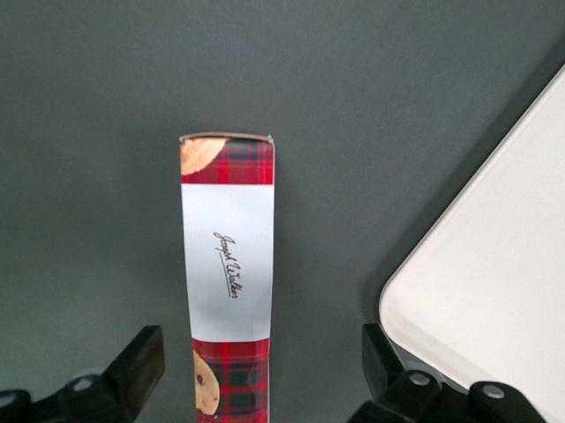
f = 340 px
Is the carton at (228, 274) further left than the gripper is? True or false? true
